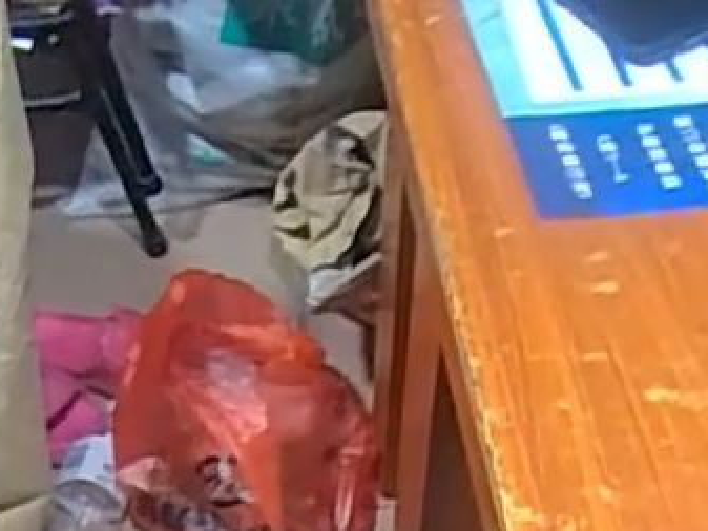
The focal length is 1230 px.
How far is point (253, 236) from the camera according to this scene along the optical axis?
129.6 cm

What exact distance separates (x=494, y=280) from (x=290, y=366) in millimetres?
578

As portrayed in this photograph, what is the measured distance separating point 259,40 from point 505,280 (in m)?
0.68

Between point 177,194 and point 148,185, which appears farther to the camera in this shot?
point 177,194

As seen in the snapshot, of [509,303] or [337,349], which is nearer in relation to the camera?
[509,303]

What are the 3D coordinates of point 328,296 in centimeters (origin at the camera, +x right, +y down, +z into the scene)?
(-2.4, 2.8, 111.5)

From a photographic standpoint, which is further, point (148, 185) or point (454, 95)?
point (148, 185)

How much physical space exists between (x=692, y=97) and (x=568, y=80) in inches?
2.27

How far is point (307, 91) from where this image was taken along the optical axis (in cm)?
119.8

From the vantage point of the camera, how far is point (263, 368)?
1.09m

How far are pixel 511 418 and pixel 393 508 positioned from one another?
0.71 metres

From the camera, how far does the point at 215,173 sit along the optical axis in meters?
1.39

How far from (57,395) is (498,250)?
763 mm

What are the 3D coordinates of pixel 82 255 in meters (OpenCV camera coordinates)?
(-0.307, -0.012, 1.373)

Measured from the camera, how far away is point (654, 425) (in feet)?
1.56

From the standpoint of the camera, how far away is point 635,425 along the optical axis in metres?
0.48

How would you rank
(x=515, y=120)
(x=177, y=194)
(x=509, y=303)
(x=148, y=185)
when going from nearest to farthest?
1. (x=509, y=303)
2. (x=515, y=120)
3. (x=148, y=185)
4. (x=177, y=194)

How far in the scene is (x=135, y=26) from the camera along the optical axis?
122.8cm

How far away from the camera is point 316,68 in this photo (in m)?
1.16

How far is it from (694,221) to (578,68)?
110 mm

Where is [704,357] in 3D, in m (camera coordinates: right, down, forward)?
(0.131, 0.035, 0.496)

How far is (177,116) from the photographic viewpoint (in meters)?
1.31

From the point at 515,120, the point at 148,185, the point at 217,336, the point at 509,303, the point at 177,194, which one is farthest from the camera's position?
the point at 177,194
